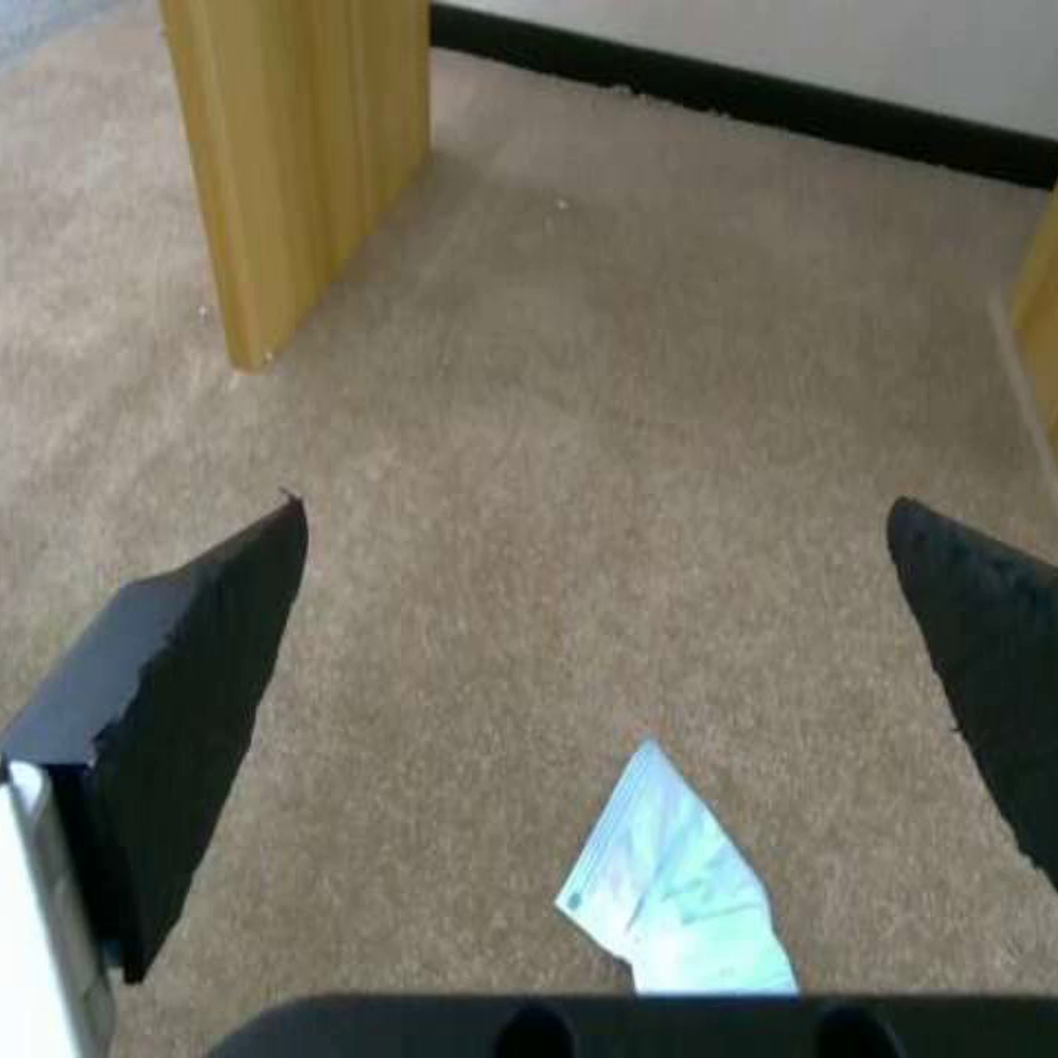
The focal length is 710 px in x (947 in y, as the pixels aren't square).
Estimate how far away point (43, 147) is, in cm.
77.8
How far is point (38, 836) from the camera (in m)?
0.07
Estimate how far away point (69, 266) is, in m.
0.65
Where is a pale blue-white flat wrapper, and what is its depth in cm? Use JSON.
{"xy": [675, 891], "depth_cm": 35.2}
